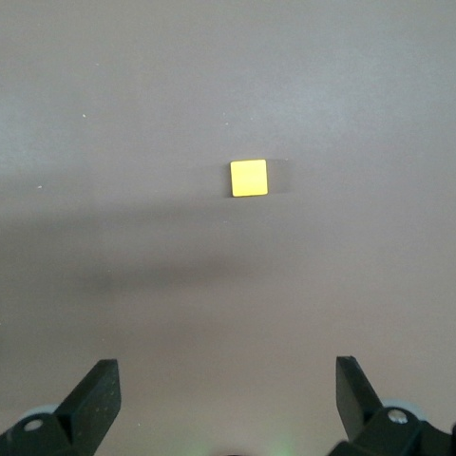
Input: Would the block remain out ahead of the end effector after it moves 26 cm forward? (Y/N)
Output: Y
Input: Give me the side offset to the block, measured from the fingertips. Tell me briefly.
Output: From here, 0.9 cm right.
